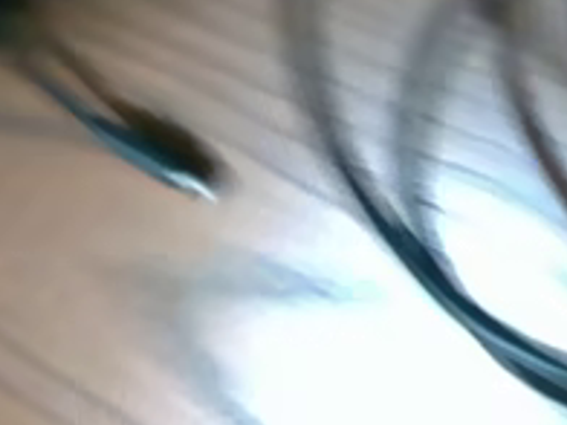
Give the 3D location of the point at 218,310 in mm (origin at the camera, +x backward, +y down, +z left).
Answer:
(-252, 26, 16)

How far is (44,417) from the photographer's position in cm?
28.5

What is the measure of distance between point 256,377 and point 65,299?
0.197 ft

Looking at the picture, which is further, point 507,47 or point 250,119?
point 250,119

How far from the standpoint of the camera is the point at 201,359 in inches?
10.12

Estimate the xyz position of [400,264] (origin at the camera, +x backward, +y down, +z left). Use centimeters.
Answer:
(-22.5, 1.3, -2.9)

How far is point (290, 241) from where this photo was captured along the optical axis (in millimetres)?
238

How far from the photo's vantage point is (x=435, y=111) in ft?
0.702

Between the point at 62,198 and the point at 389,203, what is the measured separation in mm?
94

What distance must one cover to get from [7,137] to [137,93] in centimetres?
4.4

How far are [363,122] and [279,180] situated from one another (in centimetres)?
2.7

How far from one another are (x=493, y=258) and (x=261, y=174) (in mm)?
62

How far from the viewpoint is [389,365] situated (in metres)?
0.232

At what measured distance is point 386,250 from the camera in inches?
8.92

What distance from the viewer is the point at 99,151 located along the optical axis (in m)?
0.257

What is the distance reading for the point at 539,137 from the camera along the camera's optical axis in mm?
204

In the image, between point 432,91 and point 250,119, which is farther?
point 250,119

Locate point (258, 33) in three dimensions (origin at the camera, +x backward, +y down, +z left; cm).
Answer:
(-23.0, -4.3, 0.5)

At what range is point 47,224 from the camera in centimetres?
27.0

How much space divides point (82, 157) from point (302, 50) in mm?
71
